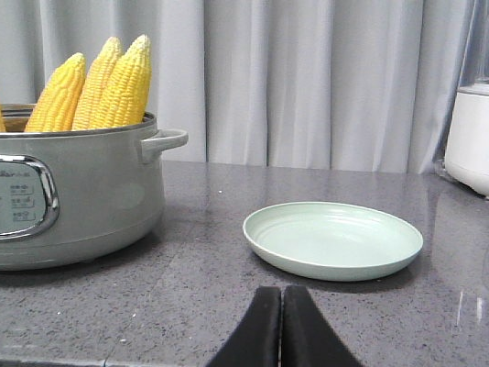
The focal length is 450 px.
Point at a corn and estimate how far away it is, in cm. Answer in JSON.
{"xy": [92, 86], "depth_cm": 52.8}
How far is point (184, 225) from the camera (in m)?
0.575
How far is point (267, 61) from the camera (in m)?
0.856
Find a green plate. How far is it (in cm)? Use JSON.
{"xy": [333, 239], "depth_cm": 53.2}
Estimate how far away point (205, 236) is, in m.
0.541
